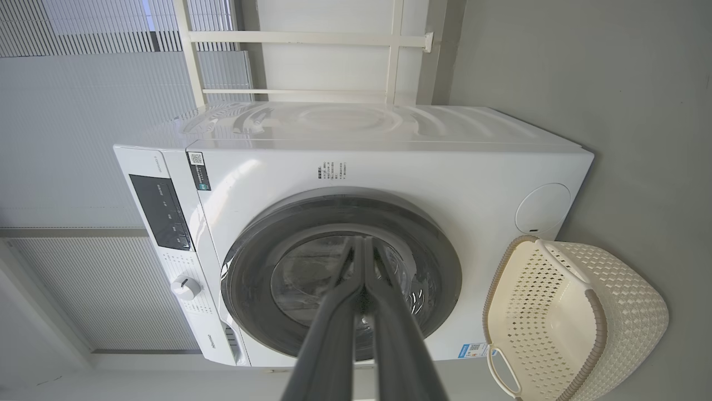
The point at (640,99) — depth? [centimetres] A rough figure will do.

37 centimetres

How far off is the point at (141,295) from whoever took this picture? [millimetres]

1623 millimetres

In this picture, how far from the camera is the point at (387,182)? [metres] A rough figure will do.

0.43 metres

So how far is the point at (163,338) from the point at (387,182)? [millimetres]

2177 millimetres

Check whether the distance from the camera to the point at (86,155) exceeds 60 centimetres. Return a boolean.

true

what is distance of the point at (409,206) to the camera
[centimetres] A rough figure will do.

42 centimetres

